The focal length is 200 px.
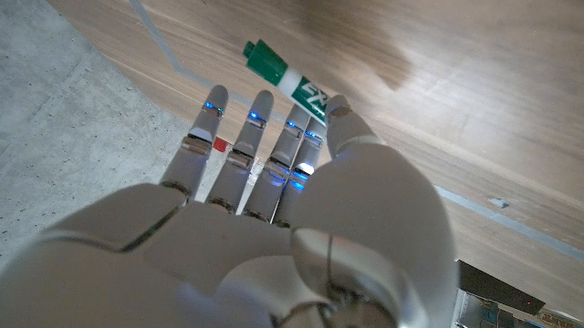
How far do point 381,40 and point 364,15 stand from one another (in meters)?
0.018

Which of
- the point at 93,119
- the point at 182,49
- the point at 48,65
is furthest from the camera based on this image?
the point at 93,119

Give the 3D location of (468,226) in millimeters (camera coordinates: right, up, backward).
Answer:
(259, -76, -290)

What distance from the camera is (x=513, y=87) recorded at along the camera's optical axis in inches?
4.38

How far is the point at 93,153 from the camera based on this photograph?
0.459m

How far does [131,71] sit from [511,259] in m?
0.732

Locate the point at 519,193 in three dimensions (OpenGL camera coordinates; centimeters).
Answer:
(20.9, -2.1, -18.2)

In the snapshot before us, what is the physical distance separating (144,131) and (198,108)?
0.892 ft

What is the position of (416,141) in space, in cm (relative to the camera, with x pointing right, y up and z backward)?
(11.9, 2.3, -18.7)

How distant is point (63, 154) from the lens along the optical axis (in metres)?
0.405

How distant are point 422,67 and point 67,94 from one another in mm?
551

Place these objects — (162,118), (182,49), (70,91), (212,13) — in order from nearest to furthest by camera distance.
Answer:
1. (212,13)
2. (182,49)
3. (70,91)
4. (162,118)

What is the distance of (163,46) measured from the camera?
25.0 cm

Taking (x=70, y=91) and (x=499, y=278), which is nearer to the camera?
(x=70, y=91)

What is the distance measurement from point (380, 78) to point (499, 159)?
11.5cm

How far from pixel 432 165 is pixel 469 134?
0.197 ft

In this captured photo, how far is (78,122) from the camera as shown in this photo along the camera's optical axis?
40.6 centimetres

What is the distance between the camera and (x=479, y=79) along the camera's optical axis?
0.382 feet

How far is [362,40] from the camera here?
128 millimetres

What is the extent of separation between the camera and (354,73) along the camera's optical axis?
0.502 feet

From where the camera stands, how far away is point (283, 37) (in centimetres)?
15.4
